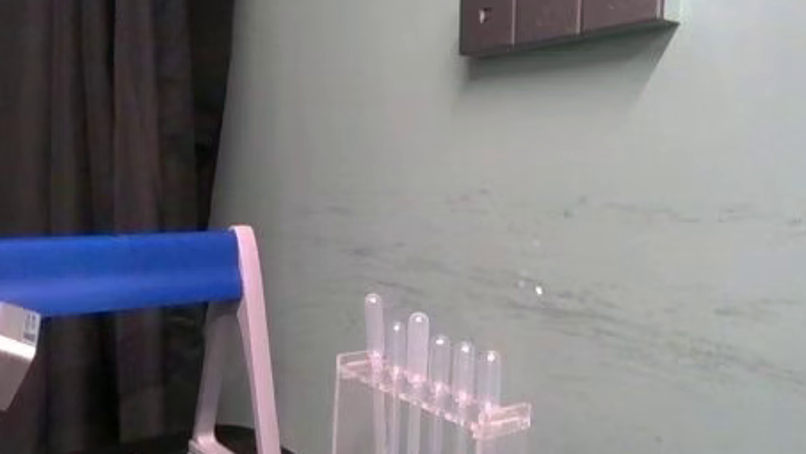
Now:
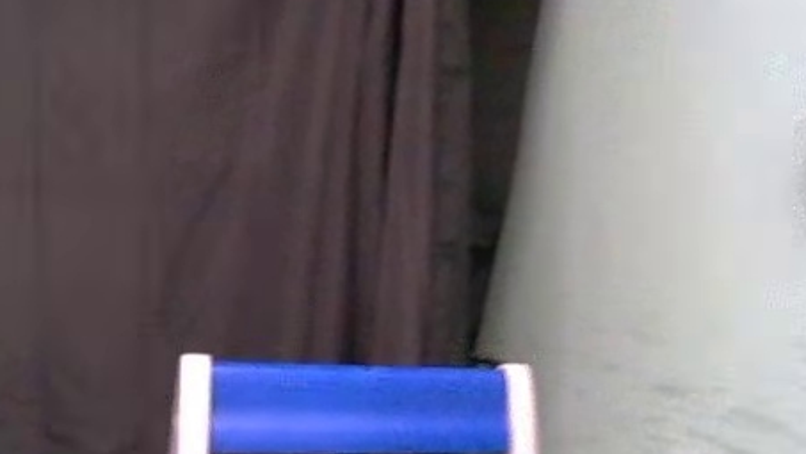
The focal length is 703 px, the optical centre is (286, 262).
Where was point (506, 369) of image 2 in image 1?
[235, 229]
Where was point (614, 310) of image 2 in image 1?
[319, 192]
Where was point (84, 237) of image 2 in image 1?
out of view
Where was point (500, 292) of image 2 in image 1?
[223, 189]
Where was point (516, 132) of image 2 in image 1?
[228, 37]
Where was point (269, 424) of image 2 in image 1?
[30, 291]
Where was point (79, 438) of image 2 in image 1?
out of view
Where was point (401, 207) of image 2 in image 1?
[128, 103]
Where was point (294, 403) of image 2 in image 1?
[52, 270]
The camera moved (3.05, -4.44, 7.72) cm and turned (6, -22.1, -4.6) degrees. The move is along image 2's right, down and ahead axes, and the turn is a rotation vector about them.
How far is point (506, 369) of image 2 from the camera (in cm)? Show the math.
Match in image 1: (235, 229)
Lens distortion: small
Corrected for the turn = (235, 229) rotated by (-6, 22.1, 4.6) degrees = (514, 311)
Parallax in y = 311 - 369 = -58 px
Pixels from centre = 311 - 262 = 49 px
Depth = (focal length * move down - pixels from centre * move ahead) / parallax = (703 * (-4.44) - 49 * 7.72) / (-58) = (-3121.32 - 378.28) / (-58) = -3499.6 / (-58) = 60.3 cm
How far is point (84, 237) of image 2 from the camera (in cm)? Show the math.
Match in image 1: out of view, so can't triangulate
Estimated depth: about 120.1 cm
